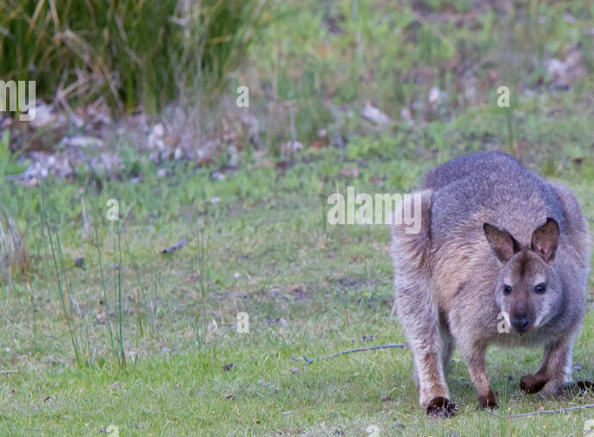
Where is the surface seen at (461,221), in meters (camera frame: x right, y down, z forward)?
(0.75, 0.02, 6.79)

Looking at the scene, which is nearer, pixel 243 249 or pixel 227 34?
pixel 243 249

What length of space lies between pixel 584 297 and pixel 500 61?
6.47 m

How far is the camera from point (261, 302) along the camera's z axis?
8.22m

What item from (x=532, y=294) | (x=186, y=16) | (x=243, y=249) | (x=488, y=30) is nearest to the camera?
(x=532, y=294)

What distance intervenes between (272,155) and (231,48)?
119 cm

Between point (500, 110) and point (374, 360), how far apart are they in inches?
192

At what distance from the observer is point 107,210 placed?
995 centimetres

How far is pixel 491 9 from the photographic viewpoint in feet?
48.2

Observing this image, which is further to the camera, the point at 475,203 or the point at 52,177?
the point at 52,177

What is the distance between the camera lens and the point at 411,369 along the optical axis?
7186mm

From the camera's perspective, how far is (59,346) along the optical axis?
7.61 metres

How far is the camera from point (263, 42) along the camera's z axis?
13061mm

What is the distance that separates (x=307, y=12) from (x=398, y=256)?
810 centimetres

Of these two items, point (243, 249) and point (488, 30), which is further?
point (488, 30)

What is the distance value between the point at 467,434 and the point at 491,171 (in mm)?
1497

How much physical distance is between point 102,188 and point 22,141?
1.22 metres

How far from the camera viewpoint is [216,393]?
683cm

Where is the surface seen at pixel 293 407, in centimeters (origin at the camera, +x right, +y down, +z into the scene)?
(-2, 84, 665)

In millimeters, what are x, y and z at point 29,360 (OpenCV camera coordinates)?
(-1314, 703, 7443)

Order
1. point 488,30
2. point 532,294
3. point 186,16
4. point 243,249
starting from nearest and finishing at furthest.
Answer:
point 532,294, point 243,249, point 186,16, point 488,30

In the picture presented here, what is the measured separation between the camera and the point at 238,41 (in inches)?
472

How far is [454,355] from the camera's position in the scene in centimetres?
783
